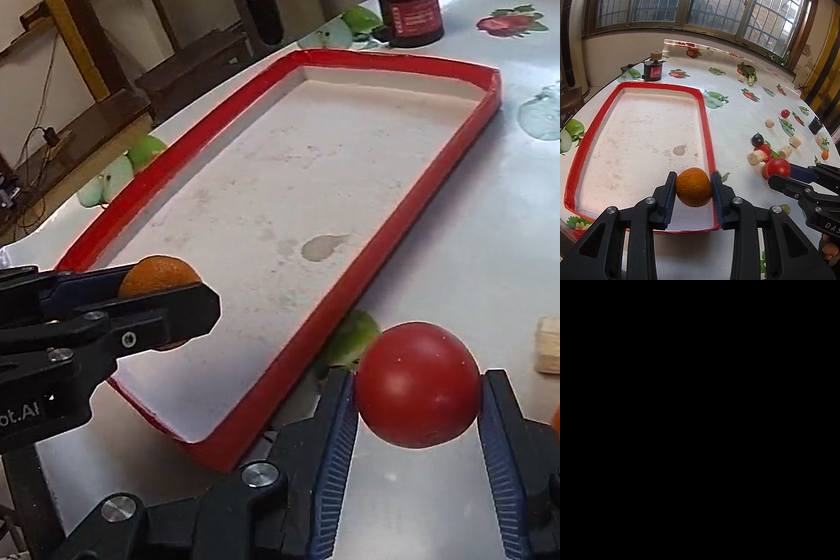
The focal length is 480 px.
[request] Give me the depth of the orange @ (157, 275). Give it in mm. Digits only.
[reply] 181
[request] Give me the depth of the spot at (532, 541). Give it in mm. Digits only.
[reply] 63
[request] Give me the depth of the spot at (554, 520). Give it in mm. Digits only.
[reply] 65
